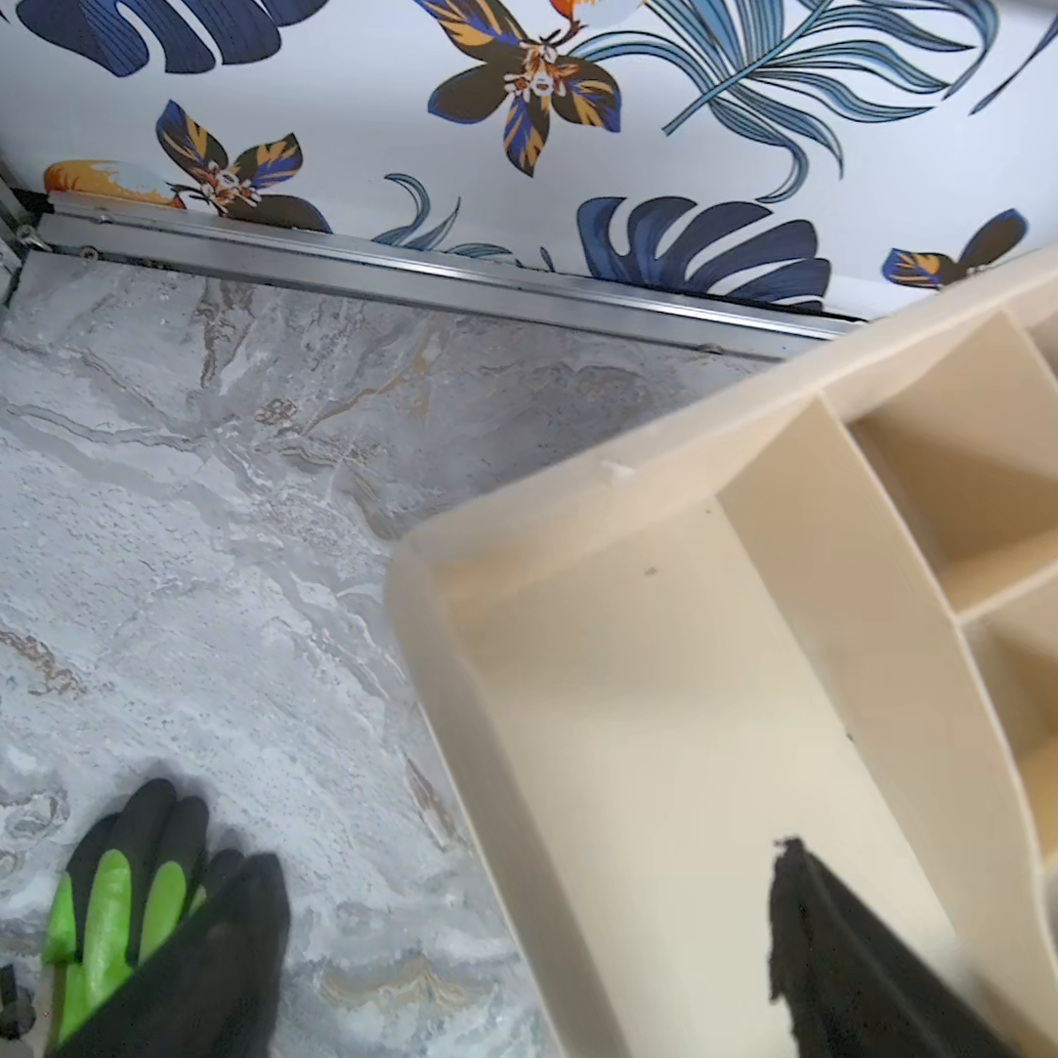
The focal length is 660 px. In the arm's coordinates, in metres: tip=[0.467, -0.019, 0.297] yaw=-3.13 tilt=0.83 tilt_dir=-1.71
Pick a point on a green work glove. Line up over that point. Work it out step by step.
Green work glove: at (107, 899)
Where the gripper would land: (451, 806)
Gap right in the image ~ -0.158 m
Gap up in the image ~ -0.036 m
Image right, in the arm's axes = (cos(yaw), sin(yaw)) = (cos(-3.13), sin(-3.13)) = (-1.000, -0.012)
Image up, in the arm's axes = (-sin(yaw), cos(yaw)) = (0.012, -1.000)
Move = gap right * image right + gap up * image up = -0.158 * (-1.000, -0.012) + (-0.036) * (0.012, -1.000) = (0.158, 0.038) m
Goal = tip + move = (0.467, -0.019) + (0.158, 0.038) = (0.625, 0.019) m
Distance to move = sqrt(0.158**2 + 0.038**2) = 0.163 m
Lined up already (within 0.02 m)? 0.163 >= 0.02, so no
